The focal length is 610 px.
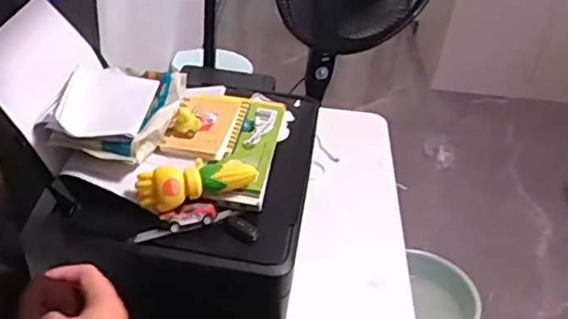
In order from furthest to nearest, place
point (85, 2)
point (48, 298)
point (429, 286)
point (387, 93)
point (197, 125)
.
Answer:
point (387, 93) > point (429, 286) > point (85, 2) > point (197, 125) > point (48, 298)

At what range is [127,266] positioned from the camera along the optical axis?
700 millimetres

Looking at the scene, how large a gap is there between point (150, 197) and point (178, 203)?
0.108 feet

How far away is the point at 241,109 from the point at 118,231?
24.3cm

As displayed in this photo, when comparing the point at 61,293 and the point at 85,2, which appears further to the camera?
the point at 85,2

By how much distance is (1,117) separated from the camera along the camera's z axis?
26.52 inches

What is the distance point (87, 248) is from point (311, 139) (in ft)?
1.460

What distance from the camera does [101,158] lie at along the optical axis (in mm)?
705

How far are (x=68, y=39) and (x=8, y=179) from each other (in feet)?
0.812

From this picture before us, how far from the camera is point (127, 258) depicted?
2.267ft

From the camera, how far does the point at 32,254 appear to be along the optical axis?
2.367 feet

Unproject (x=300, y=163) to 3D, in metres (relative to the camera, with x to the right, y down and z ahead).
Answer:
(0.029, 0.006, 1.066)

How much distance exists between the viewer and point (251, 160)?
77.1cm

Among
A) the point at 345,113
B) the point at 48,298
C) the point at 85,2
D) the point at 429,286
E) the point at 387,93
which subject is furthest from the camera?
the point at 387,93

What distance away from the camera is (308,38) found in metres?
1.552

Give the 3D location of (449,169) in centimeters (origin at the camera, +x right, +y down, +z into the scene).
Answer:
(63.4, 4.0, 233.7)

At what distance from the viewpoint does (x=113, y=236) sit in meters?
0.687

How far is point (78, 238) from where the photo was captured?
702mm

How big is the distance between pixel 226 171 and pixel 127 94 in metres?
0.227

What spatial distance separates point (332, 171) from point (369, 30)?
0.567 meters

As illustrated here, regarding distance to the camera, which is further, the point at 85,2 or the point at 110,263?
the point at 85,2

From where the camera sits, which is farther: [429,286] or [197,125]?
[429,286]

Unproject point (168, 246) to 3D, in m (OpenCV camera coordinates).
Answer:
(-0.129, 0.097, 0.679)
